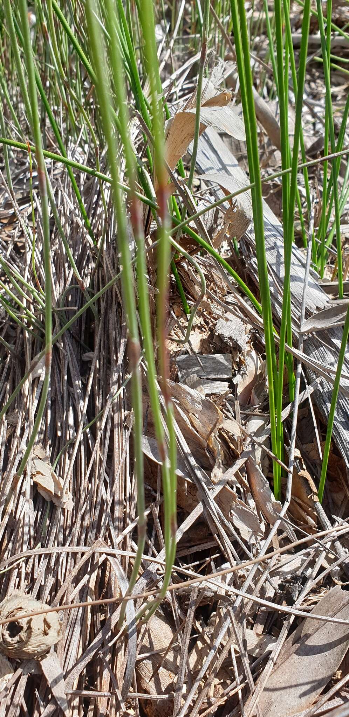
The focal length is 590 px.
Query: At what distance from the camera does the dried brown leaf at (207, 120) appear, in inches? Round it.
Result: 14 inches
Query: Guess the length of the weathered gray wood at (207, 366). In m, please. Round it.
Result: 0.04 metres
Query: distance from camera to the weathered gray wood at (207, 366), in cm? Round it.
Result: 40 centimetres
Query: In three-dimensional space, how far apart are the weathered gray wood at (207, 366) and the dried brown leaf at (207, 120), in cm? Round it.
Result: 16 centimetres
